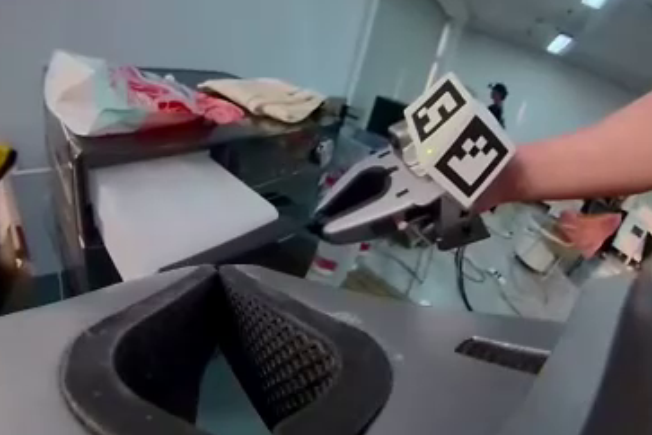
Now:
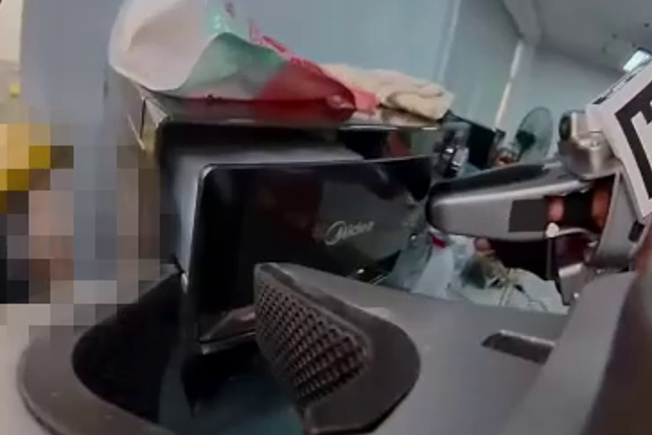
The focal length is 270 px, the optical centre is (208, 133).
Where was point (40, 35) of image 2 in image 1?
out of view
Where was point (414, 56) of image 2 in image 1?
[332, 45]
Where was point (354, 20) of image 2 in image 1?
[271, 17]
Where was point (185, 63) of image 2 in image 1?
[90, 118]
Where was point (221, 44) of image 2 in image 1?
[106, 111]
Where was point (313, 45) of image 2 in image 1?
[232, 43]
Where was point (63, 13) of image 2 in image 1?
[2, 30]
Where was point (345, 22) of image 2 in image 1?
[263, 19]
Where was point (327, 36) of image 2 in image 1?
[246, 34]
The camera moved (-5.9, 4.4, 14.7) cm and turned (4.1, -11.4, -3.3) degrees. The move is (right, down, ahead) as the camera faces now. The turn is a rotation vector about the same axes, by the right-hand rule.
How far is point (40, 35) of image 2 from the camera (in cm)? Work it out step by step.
Same point in image 1: out of view, so can't triangulate
Depth by eye: about 68.6 cm
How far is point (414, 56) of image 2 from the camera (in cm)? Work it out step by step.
Same point in image 1: (332, 45)
Lens distortion: too large to triangulate
Depth by eye: about 141.5 cm
